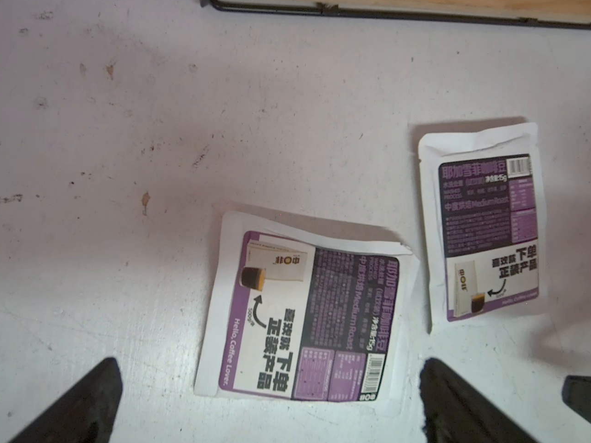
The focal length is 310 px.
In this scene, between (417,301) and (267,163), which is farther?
(417,301)

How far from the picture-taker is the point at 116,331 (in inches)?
5.95

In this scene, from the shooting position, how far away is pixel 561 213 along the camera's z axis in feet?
0.81

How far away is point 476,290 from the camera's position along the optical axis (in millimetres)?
213

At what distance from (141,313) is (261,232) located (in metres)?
0.07

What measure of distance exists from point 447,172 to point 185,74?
0.17m

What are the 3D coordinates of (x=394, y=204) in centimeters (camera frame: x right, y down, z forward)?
(6.1, -1.0, 20.0)

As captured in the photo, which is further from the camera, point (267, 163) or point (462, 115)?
point (462, 115)

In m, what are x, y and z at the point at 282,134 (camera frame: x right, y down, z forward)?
(-0.008, -0.046, 0.172)

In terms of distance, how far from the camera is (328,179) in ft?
0.60

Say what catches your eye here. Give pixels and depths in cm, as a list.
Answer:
- counter (17, 170): 13.1 cm

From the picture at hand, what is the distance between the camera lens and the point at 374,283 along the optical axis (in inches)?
7.24

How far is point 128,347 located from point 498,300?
230mm

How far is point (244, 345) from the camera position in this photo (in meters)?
0.17

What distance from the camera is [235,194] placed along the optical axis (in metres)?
0.17

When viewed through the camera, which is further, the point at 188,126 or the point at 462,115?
the point at 462,115

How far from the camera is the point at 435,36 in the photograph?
0.658 feet

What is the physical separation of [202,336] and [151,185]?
0.08m
